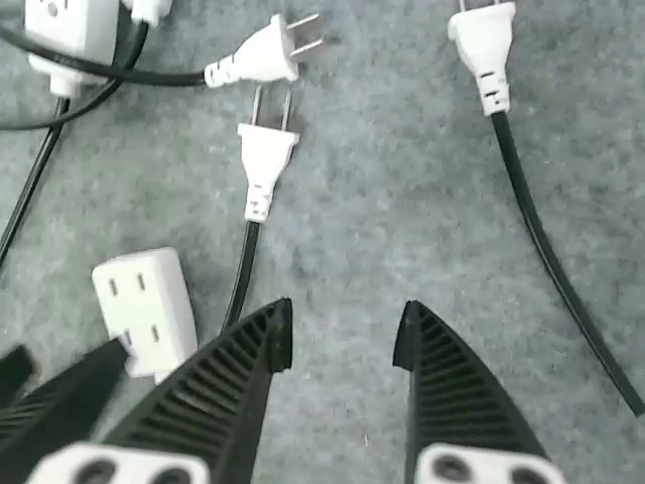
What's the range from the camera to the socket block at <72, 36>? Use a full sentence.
The camera is separated from the socket block at <72, 36> by 178 millimeters.
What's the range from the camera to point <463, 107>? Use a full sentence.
The camera is separated from point <463, 107> by 185 millimeters.
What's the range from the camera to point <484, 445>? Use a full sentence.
The camera is separated from point <484, 445> by 80 millimeters.
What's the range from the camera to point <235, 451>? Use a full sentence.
The camera is separated from point <235, 451> by 81 millimeters.
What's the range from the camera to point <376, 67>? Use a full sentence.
The camera is separated from point <376, 67> by 188 millimeters.
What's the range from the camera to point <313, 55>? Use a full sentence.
The camera is separated from point <313, 55> by 191 millimeters.
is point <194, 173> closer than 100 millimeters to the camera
no
